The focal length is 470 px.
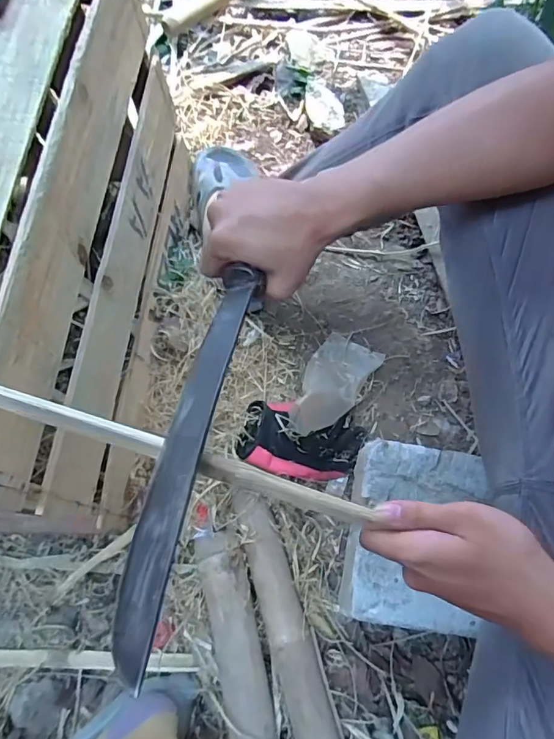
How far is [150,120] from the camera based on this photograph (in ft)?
2.133

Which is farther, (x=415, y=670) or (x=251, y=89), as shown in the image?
(x=251, y=89)

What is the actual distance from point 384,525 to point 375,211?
0.245 metres

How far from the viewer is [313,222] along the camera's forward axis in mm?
383

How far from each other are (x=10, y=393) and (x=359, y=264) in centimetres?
56.6

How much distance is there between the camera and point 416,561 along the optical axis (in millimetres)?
300

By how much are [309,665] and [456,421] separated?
0.361m

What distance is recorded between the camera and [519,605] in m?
0.270

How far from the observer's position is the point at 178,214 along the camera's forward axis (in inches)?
29.87

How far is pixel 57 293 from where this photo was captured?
459 millimetres

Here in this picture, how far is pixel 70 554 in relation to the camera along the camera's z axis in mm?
645

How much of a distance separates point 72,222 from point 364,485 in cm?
40.2

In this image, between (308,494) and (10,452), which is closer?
(308,494)

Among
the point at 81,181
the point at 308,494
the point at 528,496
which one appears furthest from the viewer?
the point at 81,181

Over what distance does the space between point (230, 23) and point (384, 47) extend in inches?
12.39

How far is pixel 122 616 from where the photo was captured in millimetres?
261

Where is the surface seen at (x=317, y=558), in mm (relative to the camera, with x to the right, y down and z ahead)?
(54, 241, 593)

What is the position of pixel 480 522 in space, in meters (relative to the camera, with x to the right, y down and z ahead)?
(0.132, 0.099, 0.288)

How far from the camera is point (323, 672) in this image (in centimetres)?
53.2

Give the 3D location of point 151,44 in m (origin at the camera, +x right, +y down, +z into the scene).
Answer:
(-0.236, -0.629, 0.972)

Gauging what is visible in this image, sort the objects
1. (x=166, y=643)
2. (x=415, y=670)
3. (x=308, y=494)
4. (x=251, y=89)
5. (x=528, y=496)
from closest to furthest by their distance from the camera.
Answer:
(x=308, y=494) → (x=528, y=496) → (x=415, y=670) → (x=166, y=643) → (x=251, y=89)

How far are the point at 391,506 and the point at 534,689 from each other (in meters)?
0.158

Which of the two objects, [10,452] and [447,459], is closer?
[10,452]
